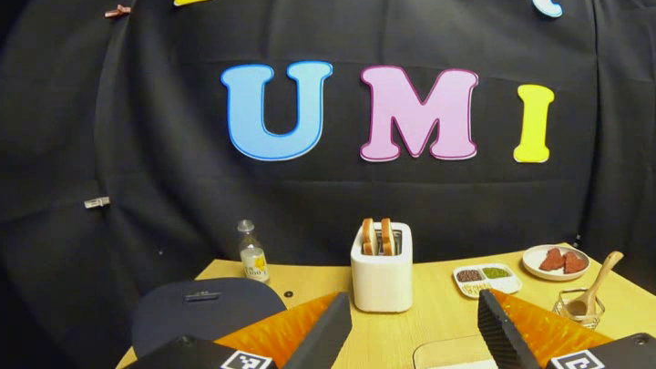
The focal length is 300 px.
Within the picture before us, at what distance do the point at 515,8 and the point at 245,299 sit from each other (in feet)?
3.904

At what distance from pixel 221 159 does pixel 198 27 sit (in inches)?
20.25

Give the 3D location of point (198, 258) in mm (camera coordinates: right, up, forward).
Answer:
(-455, -278, 893)

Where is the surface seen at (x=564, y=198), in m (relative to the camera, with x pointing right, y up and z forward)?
(0.827, -0.074, 0.788)

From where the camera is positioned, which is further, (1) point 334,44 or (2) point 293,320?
(1) point 334,44

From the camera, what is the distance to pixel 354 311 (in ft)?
1.955

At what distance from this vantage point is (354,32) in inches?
30.21

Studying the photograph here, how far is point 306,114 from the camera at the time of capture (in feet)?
2.682

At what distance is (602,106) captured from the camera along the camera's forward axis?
0.690 meters

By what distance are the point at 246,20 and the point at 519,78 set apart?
0.927m

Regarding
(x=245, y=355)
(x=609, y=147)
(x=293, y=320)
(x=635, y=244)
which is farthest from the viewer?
(x=609, y=147)

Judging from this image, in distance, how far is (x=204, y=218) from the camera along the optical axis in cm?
87.1

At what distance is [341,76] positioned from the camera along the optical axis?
79.4 centimetres

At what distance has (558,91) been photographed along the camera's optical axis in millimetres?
725

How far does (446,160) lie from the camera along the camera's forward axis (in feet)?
2.642

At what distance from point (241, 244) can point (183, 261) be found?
1.140ft

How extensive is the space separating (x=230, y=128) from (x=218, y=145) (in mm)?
66

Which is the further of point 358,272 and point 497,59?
point 497,59

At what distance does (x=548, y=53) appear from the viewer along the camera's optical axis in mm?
701

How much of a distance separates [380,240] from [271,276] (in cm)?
35.7

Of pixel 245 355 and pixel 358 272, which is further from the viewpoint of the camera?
pixel 358 272

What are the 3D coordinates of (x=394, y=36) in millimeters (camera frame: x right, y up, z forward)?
(174, 504, 759)

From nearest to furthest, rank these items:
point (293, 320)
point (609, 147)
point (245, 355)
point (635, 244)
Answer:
1. point (245, 355)
2. point (293, 320)
3. point (635, 244)
4. point (609, 147)
